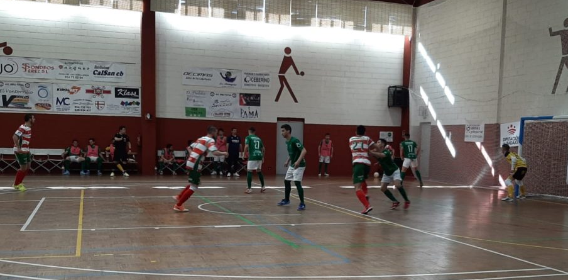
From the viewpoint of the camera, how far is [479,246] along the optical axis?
7624 millimetres

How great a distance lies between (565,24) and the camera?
15965 mm

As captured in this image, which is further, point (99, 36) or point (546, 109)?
point (99, 36)

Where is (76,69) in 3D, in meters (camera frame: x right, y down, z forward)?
(-8.76, -2.97, 20.00)

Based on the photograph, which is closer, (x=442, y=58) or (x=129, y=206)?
(x=129, y=206)

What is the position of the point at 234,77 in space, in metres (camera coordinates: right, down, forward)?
(-2.28, -2.88, 21.92)

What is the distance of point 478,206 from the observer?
1274cm

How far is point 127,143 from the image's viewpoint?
19926 mm

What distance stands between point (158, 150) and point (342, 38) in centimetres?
1045

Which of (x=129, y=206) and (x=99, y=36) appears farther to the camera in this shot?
(x=99, y=36)

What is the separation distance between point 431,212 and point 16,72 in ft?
56.2

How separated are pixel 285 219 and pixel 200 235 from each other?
2320 mm

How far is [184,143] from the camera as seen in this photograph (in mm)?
21384

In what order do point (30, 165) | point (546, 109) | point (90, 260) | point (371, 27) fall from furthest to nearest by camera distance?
1. point (371, 27)
2. point (30, 165)
3. point (546, 109)
4. point (90, 260)

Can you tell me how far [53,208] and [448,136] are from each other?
16.5 m

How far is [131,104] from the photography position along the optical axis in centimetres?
2068

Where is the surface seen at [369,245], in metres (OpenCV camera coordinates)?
(1.35, 1.66, 7.49)

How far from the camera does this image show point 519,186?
15.2 m

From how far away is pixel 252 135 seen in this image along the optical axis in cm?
1404

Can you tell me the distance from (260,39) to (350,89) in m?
5.17

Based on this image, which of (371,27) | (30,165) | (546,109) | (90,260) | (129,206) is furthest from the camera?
(371,27)

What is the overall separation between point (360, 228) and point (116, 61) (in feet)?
50.1

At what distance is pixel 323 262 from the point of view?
6337mm
